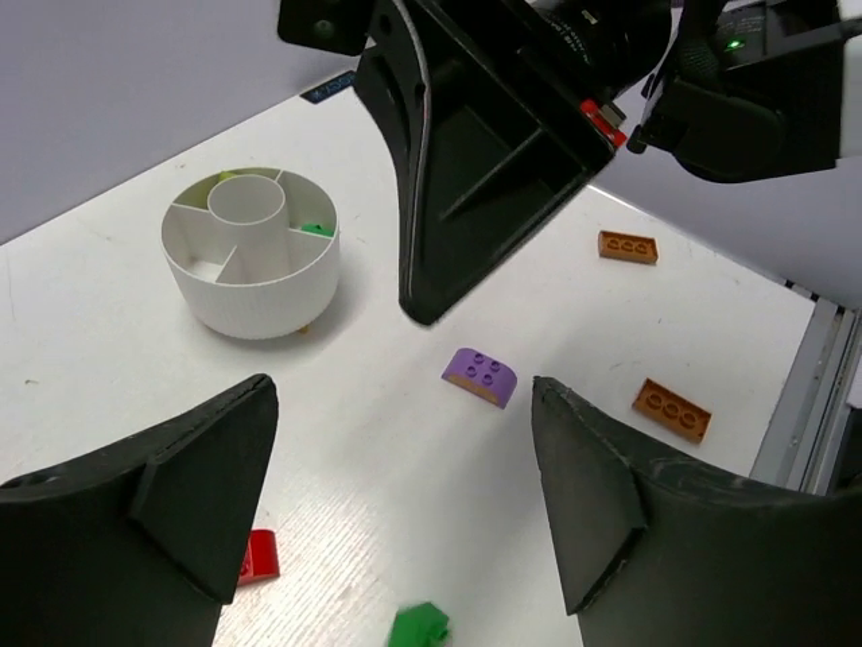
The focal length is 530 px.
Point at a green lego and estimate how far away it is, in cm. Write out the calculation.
Pixel: (420, 626)
Edges: (393, 624), (446, 624)
Size in pixels = 446 - 393 = 53 px
True size ≈ 3.6 cm
Depth = focal length × true size / size in pixels = 530 × 3.6 / 53 = 36.0 cm
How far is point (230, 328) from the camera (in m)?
0.452
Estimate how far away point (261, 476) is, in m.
0.138
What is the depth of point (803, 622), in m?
0.048
